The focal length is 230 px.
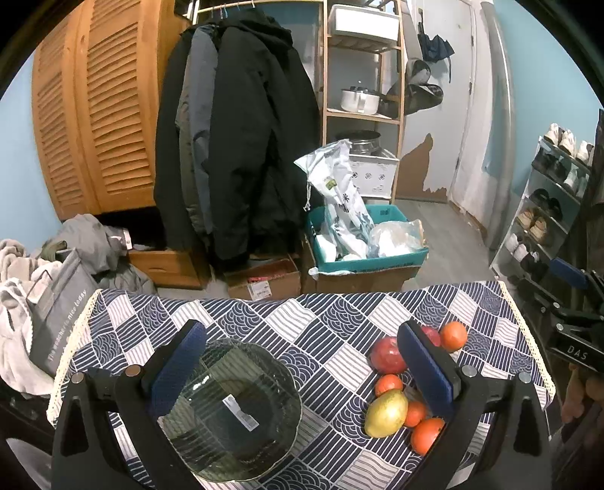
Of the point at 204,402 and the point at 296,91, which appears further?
the point at 296,91

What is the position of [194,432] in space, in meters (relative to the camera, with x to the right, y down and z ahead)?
(-0.169, 0.286, 0.259)

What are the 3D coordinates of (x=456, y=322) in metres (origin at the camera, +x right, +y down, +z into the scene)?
(0.317, 0.138, 0.376)

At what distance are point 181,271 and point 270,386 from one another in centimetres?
70.2

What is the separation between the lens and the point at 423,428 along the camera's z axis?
23.4cm

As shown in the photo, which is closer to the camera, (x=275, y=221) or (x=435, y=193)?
(x=275, y=221)

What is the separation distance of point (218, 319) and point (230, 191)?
12.15 inches

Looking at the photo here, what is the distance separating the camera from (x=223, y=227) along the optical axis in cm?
60.0

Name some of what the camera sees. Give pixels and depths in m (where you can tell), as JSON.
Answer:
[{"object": "patterned tablecloth", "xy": [321, 317], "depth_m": 0.435}, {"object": "glass bowl", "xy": [242, 415]}]

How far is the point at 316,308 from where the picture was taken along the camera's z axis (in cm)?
44.9

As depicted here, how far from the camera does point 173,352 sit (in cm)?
7.9

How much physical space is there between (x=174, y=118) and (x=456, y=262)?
1.49m

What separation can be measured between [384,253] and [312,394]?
1.512 ft

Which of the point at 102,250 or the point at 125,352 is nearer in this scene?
the point at 125,352

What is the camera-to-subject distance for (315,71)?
775 millimetres

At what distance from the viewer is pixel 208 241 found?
701 millimetres

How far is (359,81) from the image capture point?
81.1cm

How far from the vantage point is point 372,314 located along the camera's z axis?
44.4 centimetres
